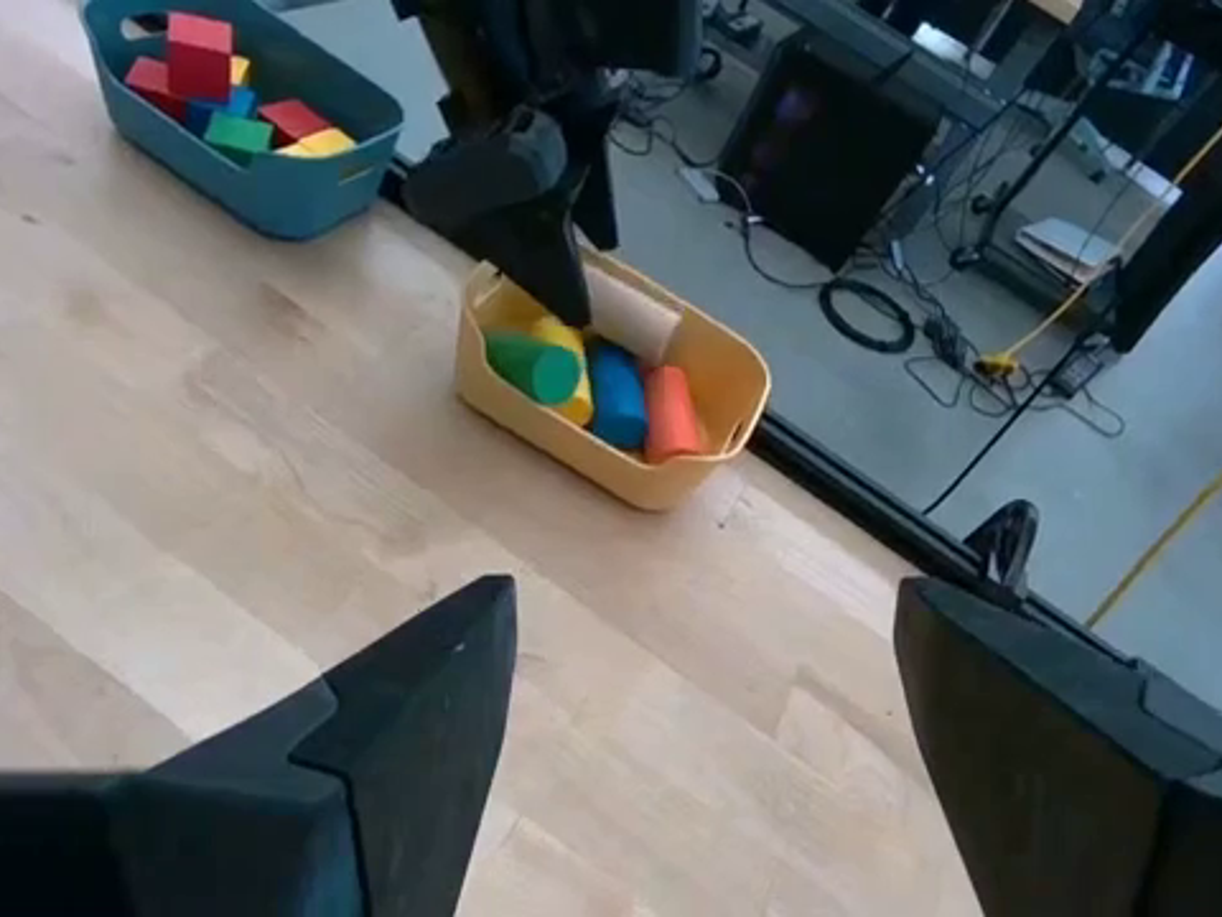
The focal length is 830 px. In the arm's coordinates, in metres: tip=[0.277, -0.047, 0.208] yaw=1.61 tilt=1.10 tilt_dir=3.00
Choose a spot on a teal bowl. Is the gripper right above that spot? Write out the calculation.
Teal bowl: pixel (306, 189)
Spot straight below the gripper: below the image
Error right in the image ≈ -0.123 m
Error up in the image ≈ 0.317 m
Image right, in the arm's axes = (cos(yaw), sin(yaw)) = (cos(1.61), sin(1.61)) = (-0.039, 0.999)
Image up, in the arm's axes = (-sin(yaw), cos(yaw)) = (-0.999, -0.039)
Move = error right × image right + error up × image up = -0.123 × (-0.039, 0.999) + 0.317 × (-0.999, -0.039) = (-0.312, -0.135) m
New position = tip + move = (0.277, -0.047) + (-0.312, -0.135) = (-0.035, -0.182) m
Distance to move = √((-0.312)² + (-0.135)²) = 0.340 m
Lined up (within 0.02 m)? 0.340 ≥ 0.02, so no
